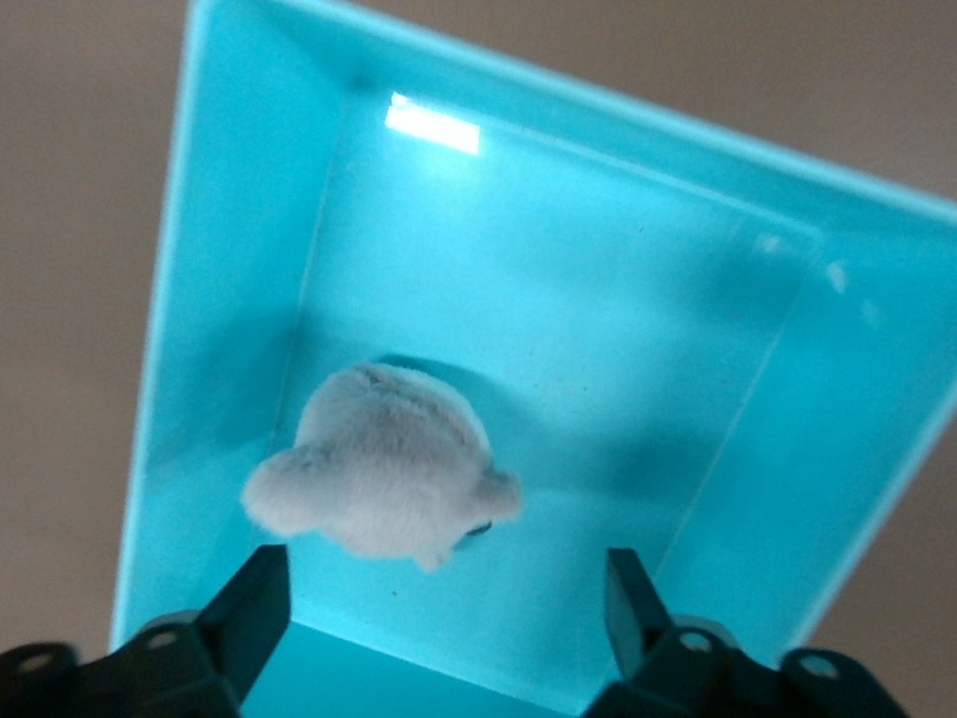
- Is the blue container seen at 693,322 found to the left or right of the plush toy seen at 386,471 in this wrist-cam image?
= right
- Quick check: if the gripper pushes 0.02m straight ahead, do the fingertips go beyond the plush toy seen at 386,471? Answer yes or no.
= no
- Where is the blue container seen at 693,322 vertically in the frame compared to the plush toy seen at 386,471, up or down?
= up
